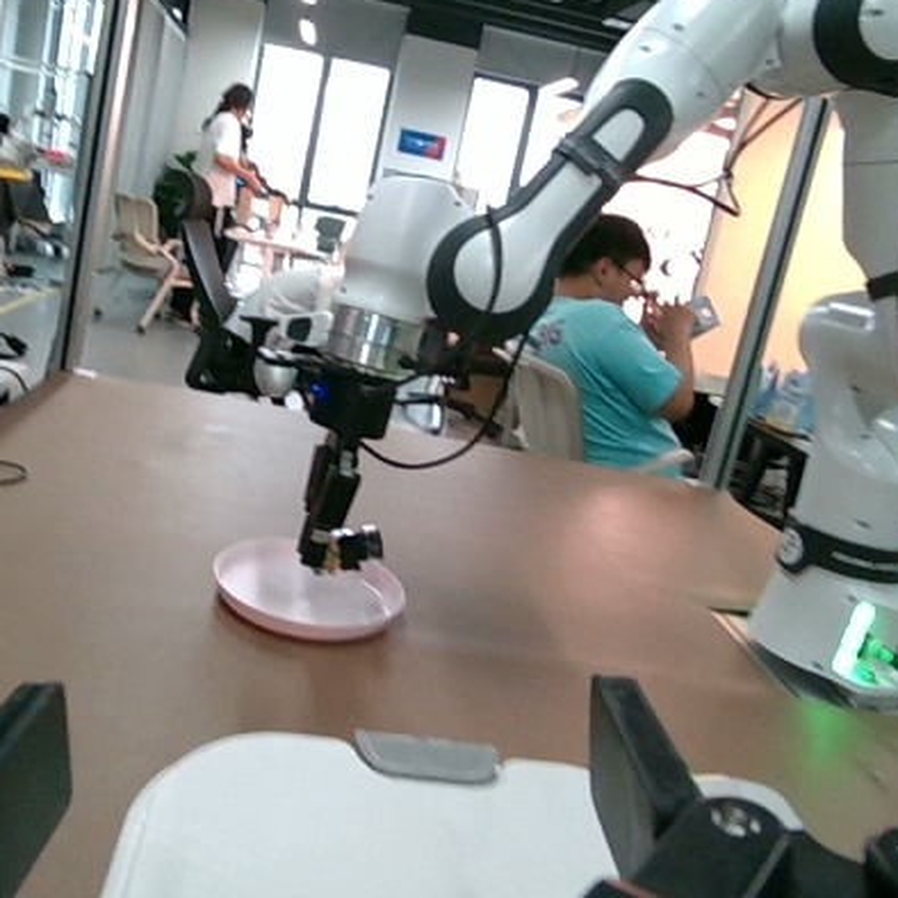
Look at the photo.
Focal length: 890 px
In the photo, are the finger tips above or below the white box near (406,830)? In the photo, the finger tips are above the white box near (406,830).
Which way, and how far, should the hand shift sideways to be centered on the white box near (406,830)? Approximately 0.016 m to the right.
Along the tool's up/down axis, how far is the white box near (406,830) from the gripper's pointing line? Moving 0.133 m down aligns it.
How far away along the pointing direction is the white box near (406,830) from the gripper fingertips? Looks like 0.161 m.
